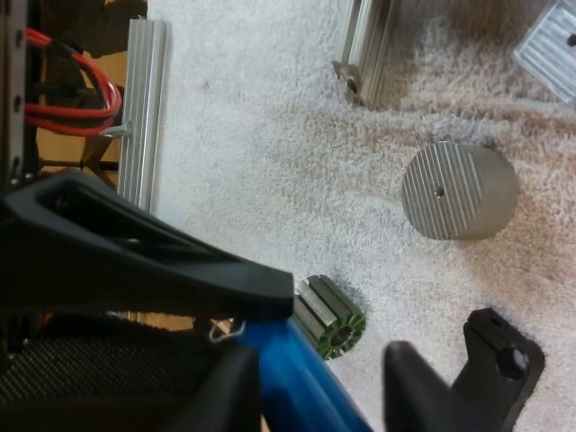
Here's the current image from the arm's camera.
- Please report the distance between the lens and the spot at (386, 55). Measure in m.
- The spot at (386, 55) appears at a camera distance of 0.338m.
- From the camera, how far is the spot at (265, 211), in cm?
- The spot at (265, 211) sits 45.0cm from the camera.
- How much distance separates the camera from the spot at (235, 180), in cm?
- The z-distance from the camera to the spot at (235, 180) is 48.8cm.
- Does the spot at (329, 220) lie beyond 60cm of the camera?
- no
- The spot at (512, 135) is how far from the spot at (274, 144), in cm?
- Measured in 3D, the distance from the spot at (274, 144) to the spot at (512, 135) is 20.8cm.
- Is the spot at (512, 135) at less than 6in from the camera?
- no
